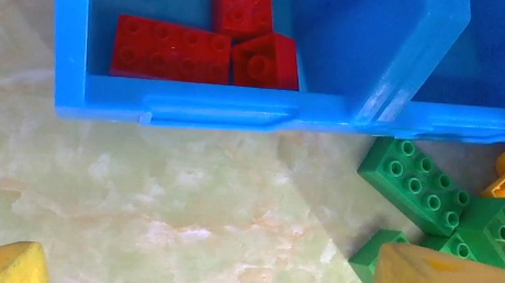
Q1. How wide does the hand have to open to take the green brick at [396, 168], in cm? Just the number.
A1. 3.5

Q2. Compute the real length of the green brick at [396, 168]. In cm, please. Just the number.
A2. 6.8

